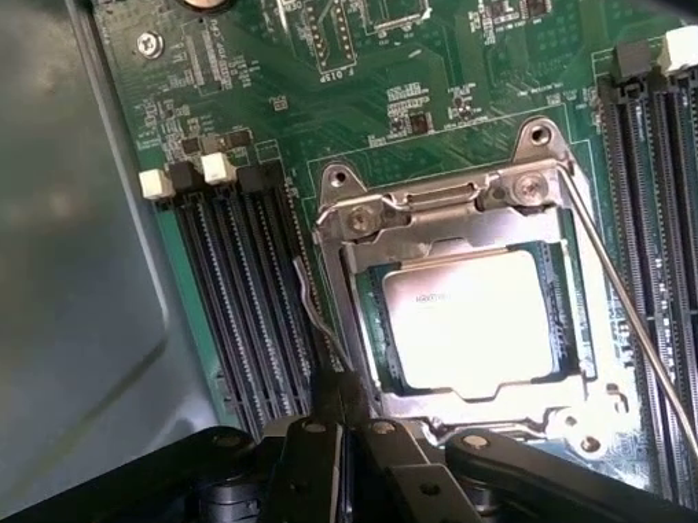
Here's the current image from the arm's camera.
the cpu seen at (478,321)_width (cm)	4
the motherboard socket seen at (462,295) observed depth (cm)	15
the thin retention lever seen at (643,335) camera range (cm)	13
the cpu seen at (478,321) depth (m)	0.15
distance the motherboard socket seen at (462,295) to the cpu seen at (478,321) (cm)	1
